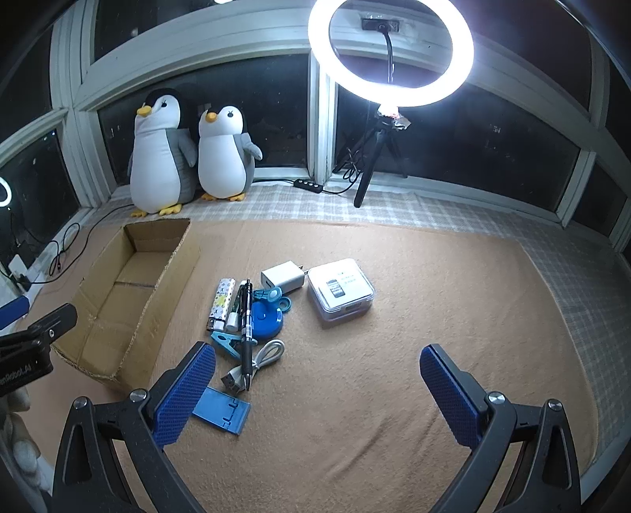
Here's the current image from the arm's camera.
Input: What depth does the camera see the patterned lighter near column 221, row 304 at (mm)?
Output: 293 mm
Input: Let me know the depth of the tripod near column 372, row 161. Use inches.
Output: 16.9 in
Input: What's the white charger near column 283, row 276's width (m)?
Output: 0.039 m
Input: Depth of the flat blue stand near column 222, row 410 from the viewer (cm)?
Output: 20.8 cm
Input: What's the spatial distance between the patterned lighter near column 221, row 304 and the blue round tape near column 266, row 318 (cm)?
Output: 6.5 cm
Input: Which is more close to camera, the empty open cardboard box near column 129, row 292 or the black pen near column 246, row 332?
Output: The black pen
